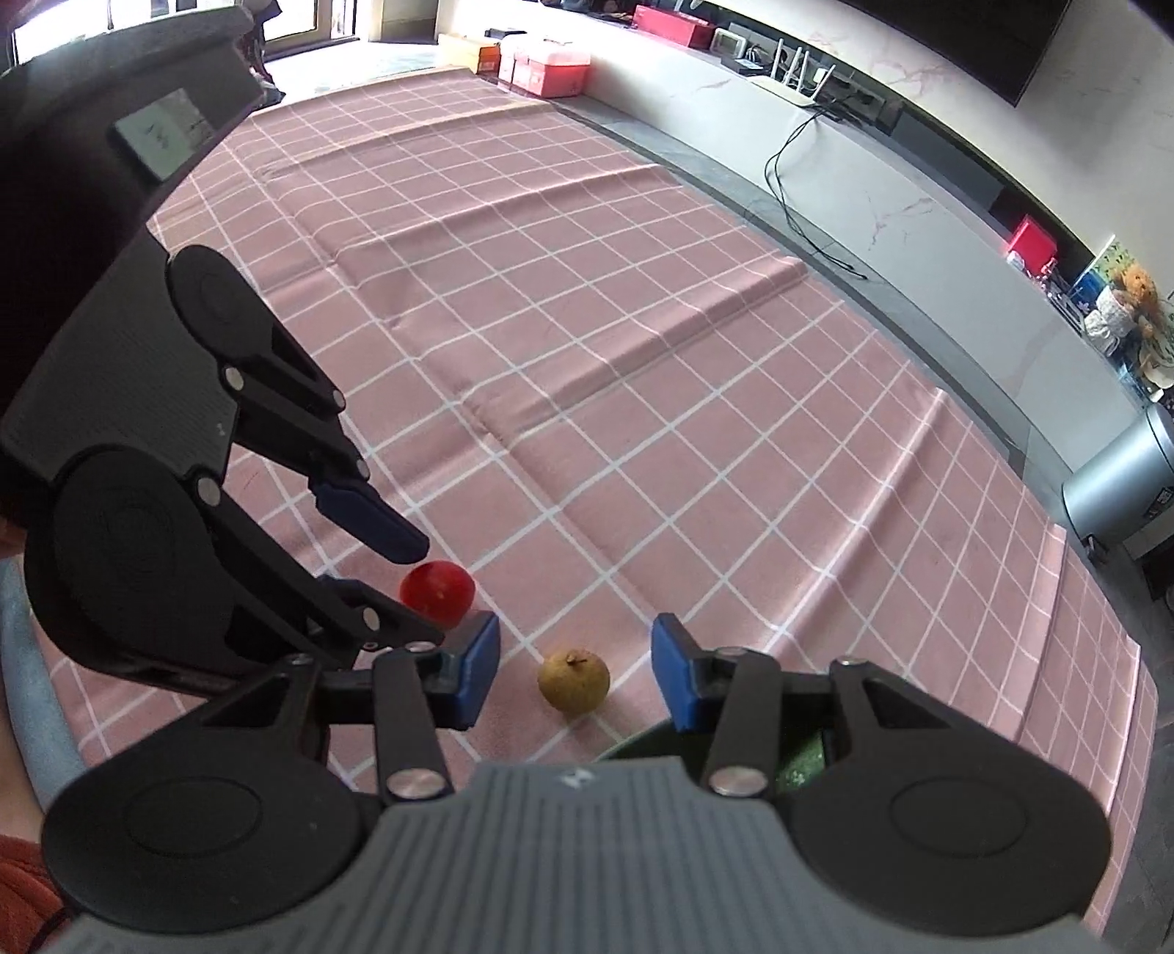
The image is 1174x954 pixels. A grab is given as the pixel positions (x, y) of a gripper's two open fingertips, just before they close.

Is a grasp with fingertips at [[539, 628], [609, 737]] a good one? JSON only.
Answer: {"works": true}

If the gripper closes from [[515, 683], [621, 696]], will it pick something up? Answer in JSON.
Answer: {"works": true}

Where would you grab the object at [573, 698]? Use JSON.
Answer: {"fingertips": [[525, 644], [612, 728]]}

